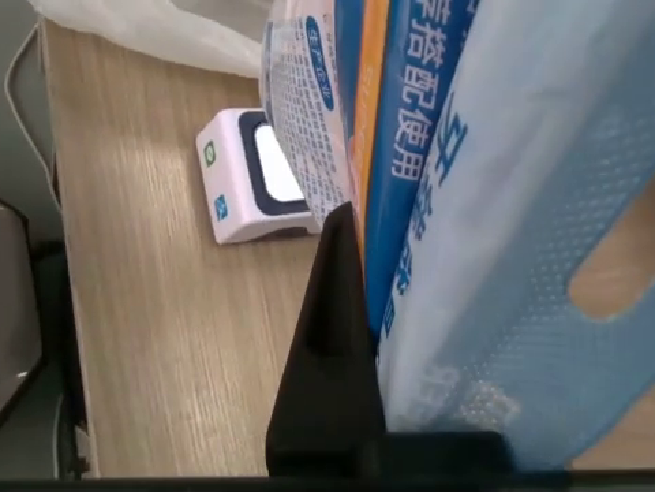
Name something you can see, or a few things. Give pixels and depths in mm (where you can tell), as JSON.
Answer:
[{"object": "scanner", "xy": [247, 178], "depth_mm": 337}, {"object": "pouch", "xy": [504, 205]}]

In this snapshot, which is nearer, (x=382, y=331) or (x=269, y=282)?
(x=382, y=331)

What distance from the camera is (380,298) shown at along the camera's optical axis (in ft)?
0.247

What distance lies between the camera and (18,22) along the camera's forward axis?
1024 millimetres

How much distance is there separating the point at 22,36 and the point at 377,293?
1.285 m

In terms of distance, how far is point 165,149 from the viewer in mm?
363

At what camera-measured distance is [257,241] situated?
38.6cm

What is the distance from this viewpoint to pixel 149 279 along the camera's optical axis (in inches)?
13.01

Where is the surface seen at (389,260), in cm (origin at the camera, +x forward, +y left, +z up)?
(7.3, -1.0, -0.2)

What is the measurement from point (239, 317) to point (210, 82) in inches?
8.36

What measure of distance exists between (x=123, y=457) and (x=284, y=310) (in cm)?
15.7

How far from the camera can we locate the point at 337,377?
7.3 centimetres

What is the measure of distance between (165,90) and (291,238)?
16.5 centimetres

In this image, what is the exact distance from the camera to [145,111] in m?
0.363

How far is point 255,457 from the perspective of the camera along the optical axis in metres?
0.336

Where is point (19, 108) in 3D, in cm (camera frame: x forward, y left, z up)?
(96.9, 67.6, 30.2)

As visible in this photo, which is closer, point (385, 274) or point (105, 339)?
point (385, 274)

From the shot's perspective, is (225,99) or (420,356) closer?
(420,356)
